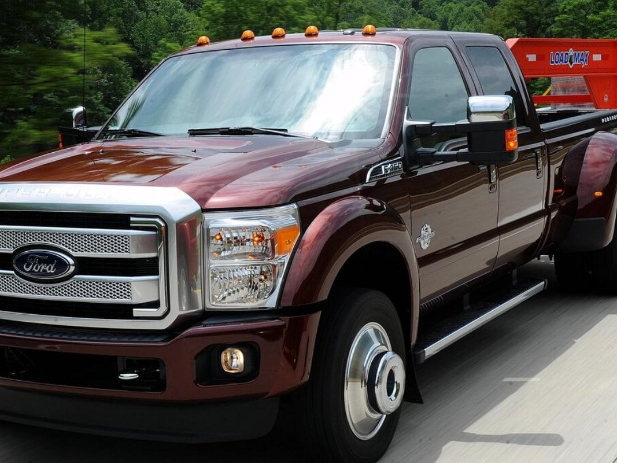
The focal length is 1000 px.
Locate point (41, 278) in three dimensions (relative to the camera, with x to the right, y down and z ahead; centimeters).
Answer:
(-100, 17, 380)

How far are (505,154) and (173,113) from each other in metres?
1.76

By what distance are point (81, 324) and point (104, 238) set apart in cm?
34

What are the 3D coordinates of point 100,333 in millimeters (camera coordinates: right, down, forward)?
(-766, 374, 3727)

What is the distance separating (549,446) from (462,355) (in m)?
1.60

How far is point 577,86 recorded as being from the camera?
10.5m

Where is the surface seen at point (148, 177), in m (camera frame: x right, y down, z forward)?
(-0.60, -0.20, 3.82)

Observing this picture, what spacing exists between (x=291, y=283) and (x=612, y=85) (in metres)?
7.09

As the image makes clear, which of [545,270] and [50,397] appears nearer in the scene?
[50,397]

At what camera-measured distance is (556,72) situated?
29.3ft

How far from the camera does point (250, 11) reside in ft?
49.9

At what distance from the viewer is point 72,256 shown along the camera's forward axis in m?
3.72

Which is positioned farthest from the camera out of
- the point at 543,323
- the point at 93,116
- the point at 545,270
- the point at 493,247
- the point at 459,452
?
the point at 93,116

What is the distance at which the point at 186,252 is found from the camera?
359 cm

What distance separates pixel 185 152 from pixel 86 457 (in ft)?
4.59

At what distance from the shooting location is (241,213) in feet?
12.0

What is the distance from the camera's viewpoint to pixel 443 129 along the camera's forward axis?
4561 mm

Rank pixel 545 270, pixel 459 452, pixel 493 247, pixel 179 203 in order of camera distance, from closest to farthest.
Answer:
1. pixel 179 203
2. pixel 459 452
3. pixel 493 247
4. pixel 545 270

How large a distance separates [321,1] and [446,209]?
39.0 feet

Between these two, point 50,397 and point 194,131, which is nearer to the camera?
point 50,397

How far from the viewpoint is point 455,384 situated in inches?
212

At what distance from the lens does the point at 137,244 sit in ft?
11.8

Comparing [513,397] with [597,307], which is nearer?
[513,397]
